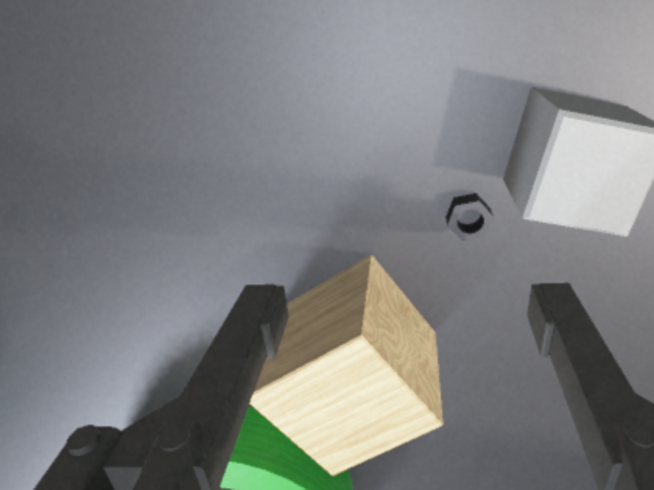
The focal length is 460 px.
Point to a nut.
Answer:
(471, 227)

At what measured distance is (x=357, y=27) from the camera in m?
0.120

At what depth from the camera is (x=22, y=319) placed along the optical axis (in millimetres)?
193

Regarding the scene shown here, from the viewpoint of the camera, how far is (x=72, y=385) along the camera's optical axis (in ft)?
0.683

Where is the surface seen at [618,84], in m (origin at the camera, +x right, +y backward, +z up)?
(0.084, -0.114, 0.046)

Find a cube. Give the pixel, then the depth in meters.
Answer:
[352,371], 0.129 meters

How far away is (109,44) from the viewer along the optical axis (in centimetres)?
13.5

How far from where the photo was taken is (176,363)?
7.66 inches

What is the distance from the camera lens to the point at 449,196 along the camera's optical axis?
0.462 feet

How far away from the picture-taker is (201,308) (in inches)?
7.05

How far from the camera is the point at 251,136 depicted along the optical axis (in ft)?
0.465
